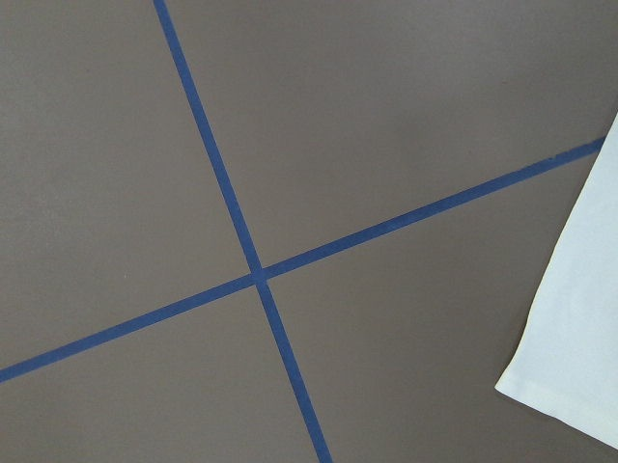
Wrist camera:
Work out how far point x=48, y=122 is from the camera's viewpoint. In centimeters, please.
40.1 centimeters.

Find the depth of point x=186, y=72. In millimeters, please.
402 millimeters.

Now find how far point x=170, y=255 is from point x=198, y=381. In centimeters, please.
10.7 centimeters.

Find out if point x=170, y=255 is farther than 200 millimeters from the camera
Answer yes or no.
Yes.

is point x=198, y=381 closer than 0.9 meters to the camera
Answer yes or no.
Yes.

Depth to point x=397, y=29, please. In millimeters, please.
399 millimeters.

